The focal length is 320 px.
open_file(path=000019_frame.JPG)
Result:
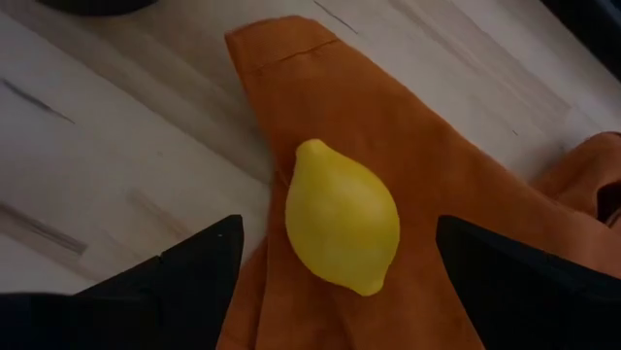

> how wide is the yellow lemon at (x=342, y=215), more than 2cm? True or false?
true
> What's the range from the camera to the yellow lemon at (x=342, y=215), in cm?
11.1cm
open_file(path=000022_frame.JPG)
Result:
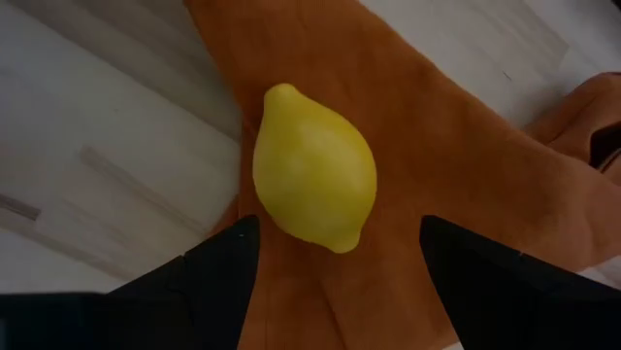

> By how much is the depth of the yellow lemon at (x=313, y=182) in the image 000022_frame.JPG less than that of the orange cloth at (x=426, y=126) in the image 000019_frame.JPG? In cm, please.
3.6cm
